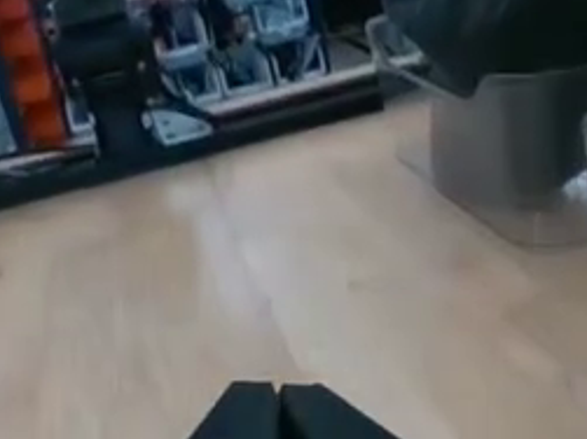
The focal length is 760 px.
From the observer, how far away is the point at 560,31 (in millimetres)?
442

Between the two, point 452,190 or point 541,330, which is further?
point 452,190

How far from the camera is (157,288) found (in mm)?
505

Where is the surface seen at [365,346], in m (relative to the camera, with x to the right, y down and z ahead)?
(0.037, 0.068, 0.407)

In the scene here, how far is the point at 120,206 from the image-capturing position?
65.6cm

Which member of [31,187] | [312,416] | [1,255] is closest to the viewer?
[312,416]

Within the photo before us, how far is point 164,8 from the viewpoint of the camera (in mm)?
2316

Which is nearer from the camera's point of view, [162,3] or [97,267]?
[97,267]

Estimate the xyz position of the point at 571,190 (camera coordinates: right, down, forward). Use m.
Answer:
(0.167, -0.017, 0.486)

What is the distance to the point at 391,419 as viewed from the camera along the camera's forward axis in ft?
1.154

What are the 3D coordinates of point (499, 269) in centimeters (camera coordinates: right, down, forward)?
(11.8, 3.0, 45.9)

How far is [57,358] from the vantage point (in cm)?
44.3

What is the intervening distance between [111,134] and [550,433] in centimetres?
50.6

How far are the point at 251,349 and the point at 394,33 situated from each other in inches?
10.98

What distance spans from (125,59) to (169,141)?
0.092 meters

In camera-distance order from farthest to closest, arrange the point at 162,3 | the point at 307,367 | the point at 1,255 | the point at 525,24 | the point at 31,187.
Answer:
the point at 162,3, the point at 31,187, the point at 1,255, the point at 525,24, the point at 307,367

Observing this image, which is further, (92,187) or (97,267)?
(92,187)

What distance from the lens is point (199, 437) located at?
0.265 feet

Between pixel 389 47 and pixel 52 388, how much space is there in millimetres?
353

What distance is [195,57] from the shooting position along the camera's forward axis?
2364 millimetres

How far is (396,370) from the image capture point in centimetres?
38.4

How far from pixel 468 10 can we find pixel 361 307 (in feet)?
0.614

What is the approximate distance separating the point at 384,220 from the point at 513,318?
15.1 cm
